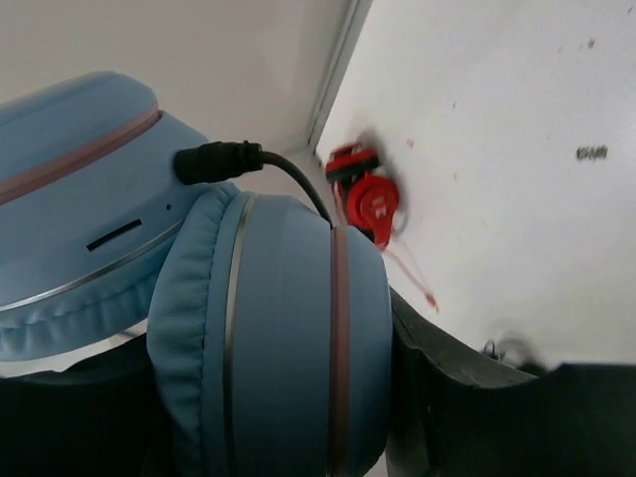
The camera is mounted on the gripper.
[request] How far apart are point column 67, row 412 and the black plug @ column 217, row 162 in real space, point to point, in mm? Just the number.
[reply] 76
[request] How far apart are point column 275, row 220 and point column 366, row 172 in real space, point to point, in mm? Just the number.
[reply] 574
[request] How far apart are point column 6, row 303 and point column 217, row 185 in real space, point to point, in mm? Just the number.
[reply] 59
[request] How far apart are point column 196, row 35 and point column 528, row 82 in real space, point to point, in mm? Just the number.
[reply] 384
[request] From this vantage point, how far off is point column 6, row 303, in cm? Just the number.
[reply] 10.2
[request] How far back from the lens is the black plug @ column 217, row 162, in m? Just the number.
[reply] 0.113
